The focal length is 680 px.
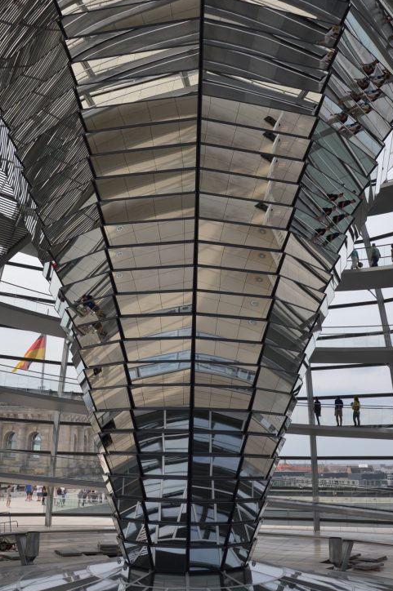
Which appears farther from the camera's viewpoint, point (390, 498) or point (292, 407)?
point (390, 498)

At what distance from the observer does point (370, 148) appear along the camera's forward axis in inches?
617

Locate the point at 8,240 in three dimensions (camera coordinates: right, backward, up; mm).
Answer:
(-6821, -24692, 2004)

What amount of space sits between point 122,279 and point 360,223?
256 inches

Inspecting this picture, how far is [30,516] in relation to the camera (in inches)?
1260

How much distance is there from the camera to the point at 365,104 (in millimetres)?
14605

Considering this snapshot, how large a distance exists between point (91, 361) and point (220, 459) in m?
3.78

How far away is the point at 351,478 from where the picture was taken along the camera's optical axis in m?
32.4

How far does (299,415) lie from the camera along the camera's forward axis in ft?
99.3

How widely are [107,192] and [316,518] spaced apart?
21.8 meters

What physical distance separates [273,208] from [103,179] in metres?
3.62

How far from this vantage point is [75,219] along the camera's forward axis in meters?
15.1

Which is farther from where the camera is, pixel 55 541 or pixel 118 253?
pixel 55 541

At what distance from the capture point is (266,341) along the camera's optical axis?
15.1 meters

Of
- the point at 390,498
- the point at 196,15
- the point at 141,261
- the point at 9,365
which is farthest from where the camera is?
the point at 9,365

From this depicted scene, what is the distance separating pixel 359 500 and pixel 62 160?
16755 millimetres

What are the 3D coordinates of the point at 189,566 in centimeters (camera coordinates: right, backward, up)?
(-14, -1428, -557)

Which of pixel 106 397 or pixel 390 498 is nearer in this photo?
pixel 106 397

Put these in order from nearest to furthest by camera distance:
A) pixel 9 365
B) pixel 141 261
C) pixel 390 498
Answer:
pixel 141 261 → pixel 390 498 → pixel 9 365

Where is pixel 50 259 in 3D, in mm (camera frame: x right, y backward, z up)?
(-3594, -16749, 896)

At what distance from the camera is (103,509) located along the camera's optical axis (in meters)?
30.3

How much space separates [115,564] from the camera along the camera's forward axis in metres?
16.3

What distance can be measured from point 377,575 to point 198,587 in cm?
749
